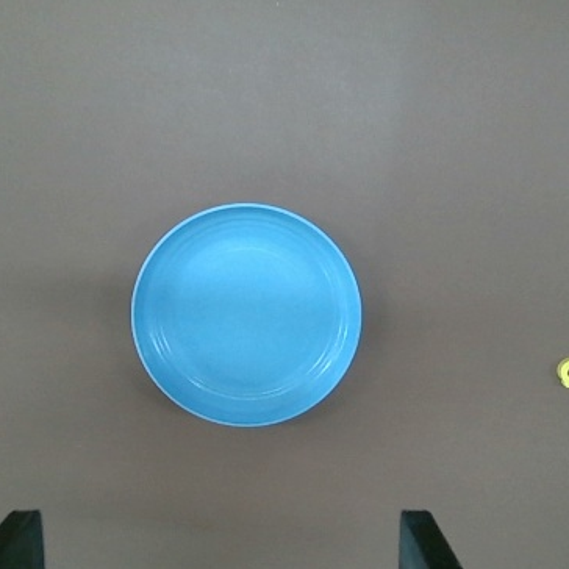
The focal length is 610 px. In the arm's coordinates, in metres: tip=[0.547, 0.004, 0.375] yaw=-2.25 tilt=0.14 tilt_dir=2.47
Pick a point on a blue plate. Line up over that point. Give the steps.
Blue plate: pixel (247, 299)
Spot straight below the gripper: (248, 269)
Offset right in the picture ≈ -0.001 m
Offset up in the picture ≈ -0.027 m
Picture right, in the arm's axes = (cos(yaw), sin(yaw)) = (cos(-2.25), sin(-2.25)) = (-0.628, -0.778)
Picture up, in the arm's axes = (-sin(yaw), cos(yaw)) = (0.778, -0.628)
Move = offset right × picture right + offset up × picture up = -0.001 × (-0.628, -0.778) + (-0.027) × (0.778, -0.628) = (-0.020, 0.018) m
Target = tip + move = (0.547, 0.004) + (-0.020, 0.018) = (0.527, 0.022) m
Length of the move = √((-0.020)² + 0.018²) = 0.027 m
Lined up before moving (within 0.02 m)? 0.027 ≥ 0.02, so no
